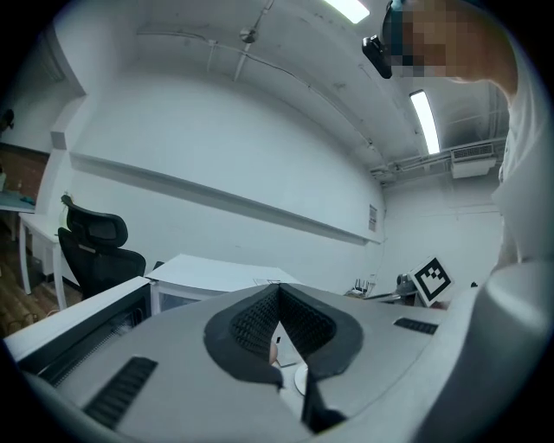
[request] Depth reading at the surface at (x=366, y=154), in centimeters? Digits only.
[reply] 214
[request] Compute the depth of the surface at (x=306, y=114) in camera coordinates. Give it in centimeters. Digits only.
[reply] 170
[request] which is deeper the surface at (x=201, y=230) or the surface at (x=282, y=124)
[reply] surface at (x=282, y=124)
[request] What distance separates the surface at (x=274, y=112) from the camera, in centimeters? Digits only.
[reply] 147
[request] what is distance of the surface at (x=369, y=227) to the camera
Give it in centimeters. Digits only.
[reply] 231
